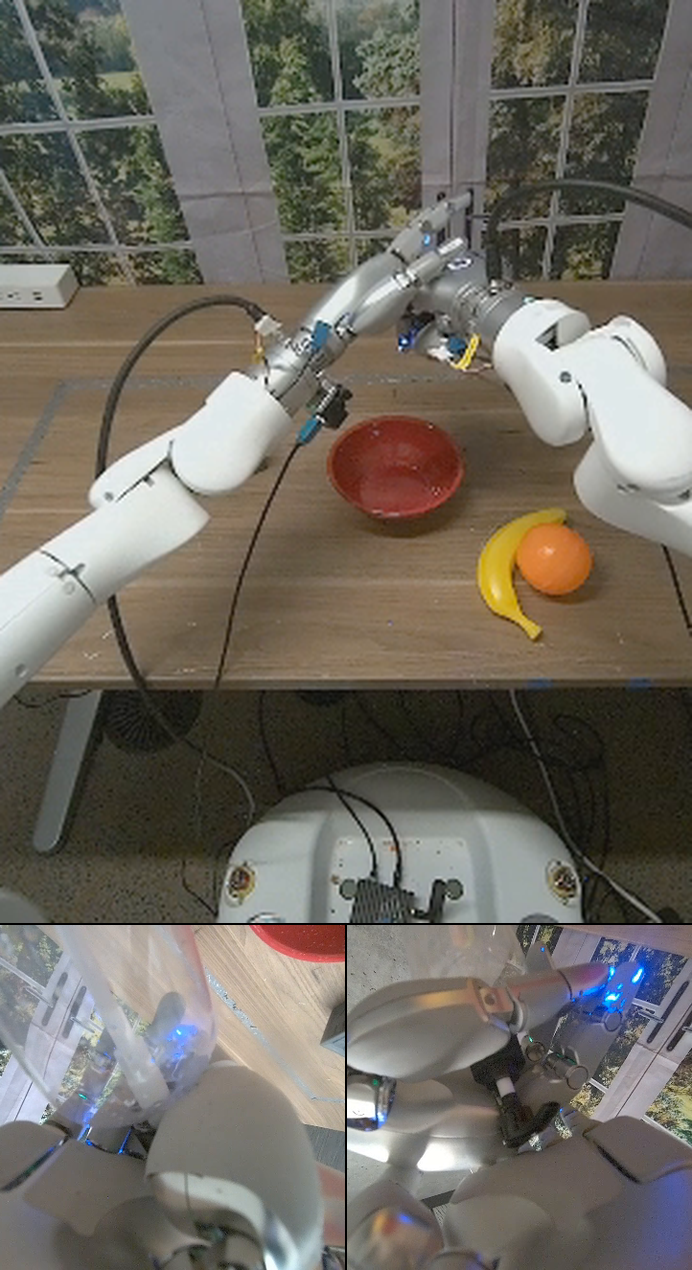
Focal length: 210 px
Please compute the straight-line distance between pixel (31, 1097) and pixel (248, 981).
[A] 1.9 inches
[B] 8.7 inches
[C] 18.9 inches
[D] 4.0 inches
[C]

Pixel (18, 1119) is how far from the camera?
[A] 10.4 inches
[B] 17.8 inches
[B]

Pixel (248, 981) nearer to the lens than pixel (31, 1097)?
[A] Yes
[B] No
[A]

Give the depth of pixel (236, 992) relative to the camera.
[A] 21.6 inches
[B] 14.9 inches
[B]

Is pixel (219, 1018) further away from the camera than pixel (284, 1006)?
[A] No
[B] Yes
[B]

